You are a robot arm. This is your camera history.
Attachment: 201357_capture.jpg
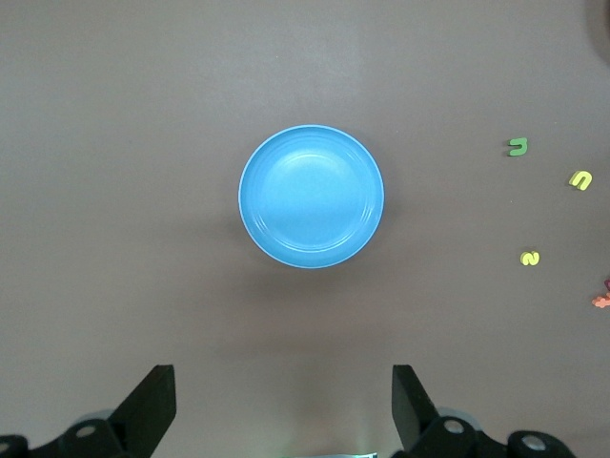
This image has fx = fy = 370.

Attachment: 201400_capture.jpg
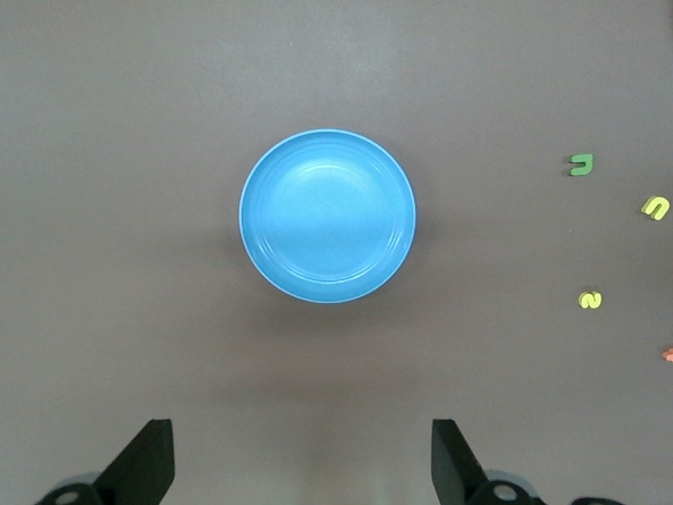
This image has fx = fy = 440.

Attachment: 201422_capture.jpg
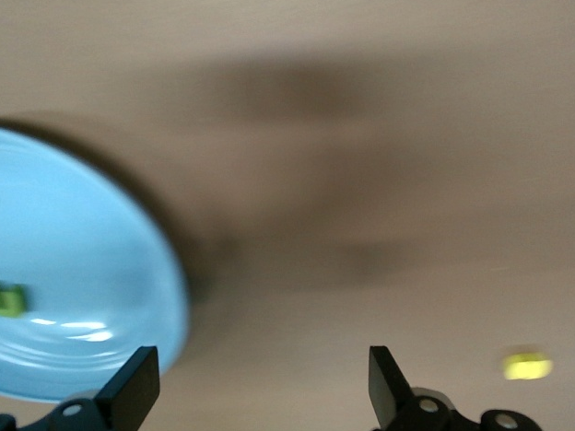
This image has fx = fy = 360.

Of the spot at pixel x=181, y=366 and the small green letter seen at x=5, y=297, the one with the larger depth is the spot at pixel x=181, y=366.
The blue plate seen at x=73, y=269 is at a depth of twenty-two centimetres.
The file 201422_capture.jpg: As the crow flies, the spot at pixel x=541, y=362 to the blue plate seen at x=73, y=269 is thirty-three centimetres.
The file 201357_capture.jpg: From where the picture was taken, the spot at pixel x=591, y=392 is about sixty-two centimetres away.
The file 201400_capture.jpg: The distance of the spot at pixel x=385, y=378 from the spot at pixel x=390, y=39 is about forty centimetres.
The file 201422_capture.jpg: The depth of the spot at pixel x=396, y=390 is eleven centimetres.
